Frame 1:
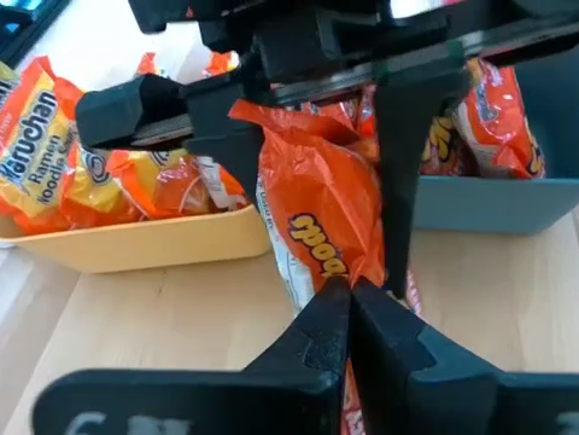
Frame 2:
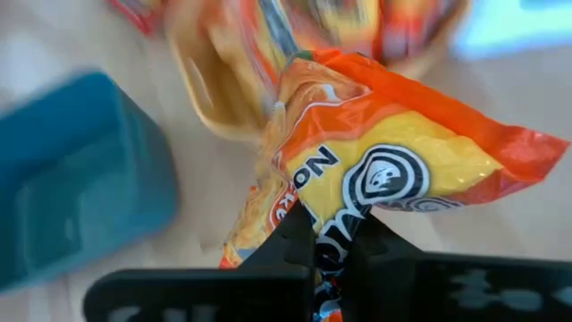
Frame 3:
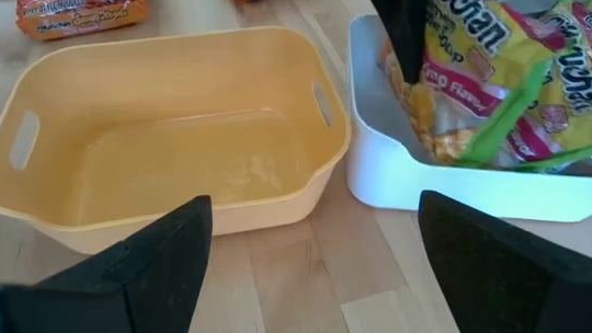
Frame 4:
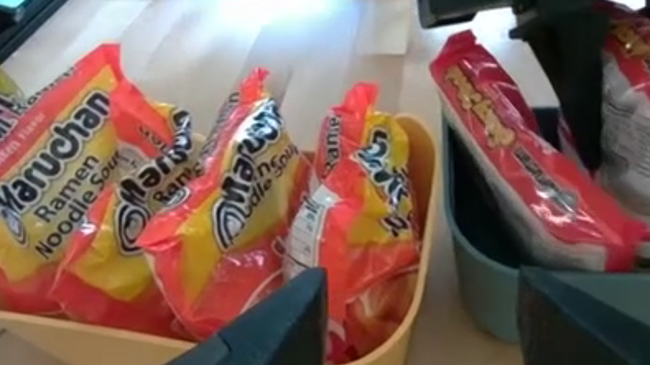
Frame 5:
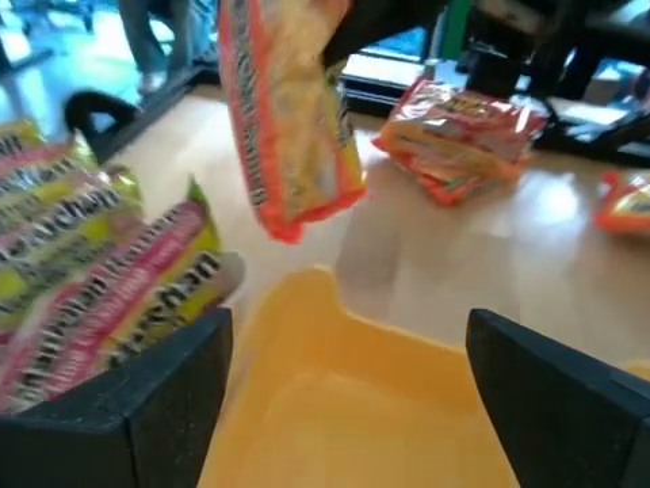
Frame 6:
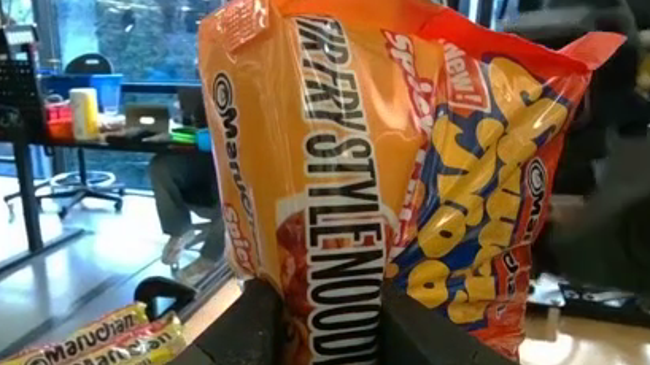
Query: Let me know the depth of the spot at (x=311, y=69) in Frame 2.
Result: 11 centimetres, roughly.
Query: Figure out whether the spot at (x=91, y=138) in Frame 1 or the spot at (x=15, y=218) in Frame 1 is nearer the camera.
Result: The spot at (x=91, y=138) in Frame 1, by the look of it.
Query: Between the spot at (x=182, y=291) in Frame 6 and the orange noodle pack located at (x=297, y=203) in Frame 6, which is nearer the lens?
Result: The orange noodle pack located at (x=297, y=203) in Frame 6, by the look of it.
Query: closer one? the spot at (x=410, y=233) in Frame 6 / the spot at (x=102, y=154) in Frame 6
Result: The spot at (x=410, y=233) in Frame 6 is closest.
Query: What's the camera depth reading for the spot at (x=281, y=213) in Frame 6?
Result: It's roughly 9 centimetres from the lens.
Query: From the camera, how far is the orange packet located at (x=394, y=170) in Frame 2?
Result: Around 8 centimetres.
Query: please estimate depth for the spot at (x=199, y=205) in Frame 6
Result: Maybe 260 centimetres.
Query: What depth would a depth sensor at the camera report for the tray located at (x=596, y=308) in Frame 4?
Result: About 8 centimetres.
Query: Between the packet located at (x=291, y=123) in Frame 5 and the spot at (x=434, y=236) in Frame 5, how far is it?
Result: Approximately 20 centimetres.
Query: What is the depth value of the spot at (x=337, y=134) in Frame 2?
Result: I'd estimate 9 centimetres.
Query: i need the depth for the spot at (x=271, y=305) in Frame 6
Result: Looks like 9 centimetres.
